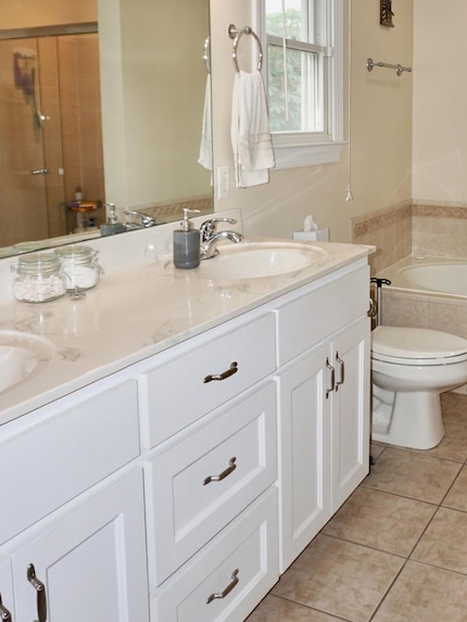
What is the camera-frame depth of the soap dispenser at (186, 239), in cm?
212.9
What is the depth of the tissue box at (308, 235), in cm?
288.3
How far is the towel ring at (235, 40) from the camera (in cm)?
252.5
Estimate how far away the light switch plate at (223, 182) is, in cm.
255.9
